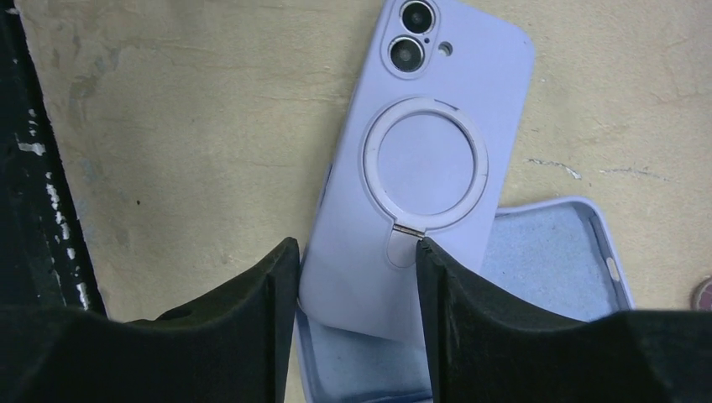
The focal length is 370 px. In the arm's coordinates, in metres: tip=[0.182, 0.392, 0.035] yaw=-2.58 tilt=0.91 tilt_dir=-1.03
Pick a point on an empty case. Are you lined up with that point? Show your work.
Empty case: pixel (546, 259)
Going straight down, the gripper lands at: (358, 244)
Error right in the picture: about 0.092 m
Error up in the picture: about -0.010 m
Picture right, in the arm's axes = (cos(yaw), sin(yaw)) = (cos(-2.58), sin(-2.58)) = (-0.846, -0.533)
Picture up, in the arm's axes = (-sin(yaw), cos(yaw)) = (0.533, -0.846)
Move = error right * picture right + error up * picture up = 0.092 * (-0.846, -0.533) + (-0.010) * (0.533, -0.846) = (-0.083, -0.041) m
Target = tip + move = (0.182, 0.392) + (-0.083, -0.041) = (0.099, 0.351) m
Distance to move = sqrt((-0.083)^2 + (-0.041)^2) = 0.093 m
Lined up (within 0.02 m)? 0.093 >= 0.02, so no
